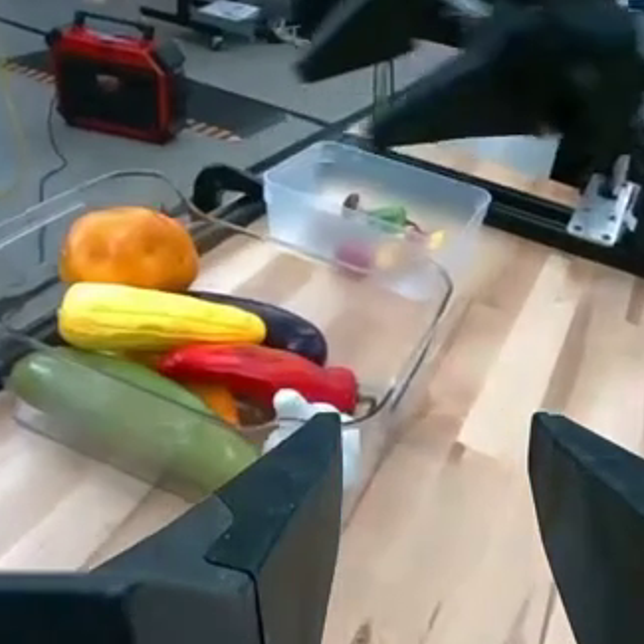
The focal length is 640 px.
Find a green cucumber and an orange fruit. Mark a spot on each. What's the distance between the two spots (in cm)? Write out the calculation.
Green cucumber: pixel (127, 425), depth ≈ 36.2 cm
Orange fruit: pixel (129, 248), depth ≈ 40.7 cm
Difference across the image ≈ 10.6 cm
Depth difference = 40.7 - 36.2 = 4.5 cm
Total distance = sqrt(difference across the image^2 + depth difference^2) = sqrt(10.6^2 + 4.5^2) = 11.5 cm
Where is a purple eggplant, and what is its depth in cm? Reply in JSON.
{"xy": [280, 331], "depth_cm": 43.5}
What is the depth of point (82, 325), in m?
0.38
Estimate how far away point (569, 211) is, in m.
0.73
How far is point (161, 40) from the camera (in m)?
2.79
